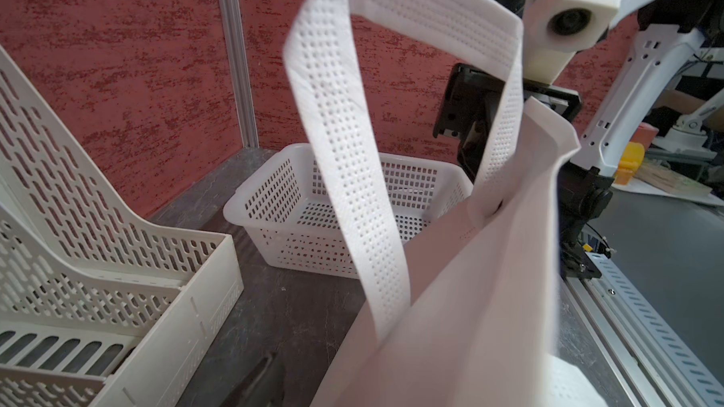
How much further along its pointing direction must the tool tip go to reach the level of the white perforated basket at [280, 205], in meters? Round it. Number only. 0.36
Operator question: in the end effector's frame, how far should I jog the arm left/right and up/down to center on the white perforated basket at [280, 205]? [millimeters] left 169 / down 119
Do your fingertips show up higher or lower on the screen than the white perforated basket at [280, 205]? lower
